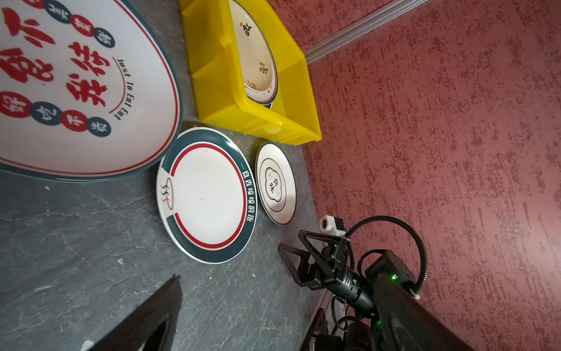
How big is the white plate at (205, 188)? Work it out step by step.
True span ≈ 17.5 cm
Edge pixels: (198, 127), (214, 263)
Span in pixels = √((214 − 198)² + (263 − 127)²) = 137 px
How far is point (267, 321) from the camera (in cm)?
35.0
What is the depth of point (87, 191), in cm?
17.7
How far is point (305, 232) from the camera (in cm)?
36.5
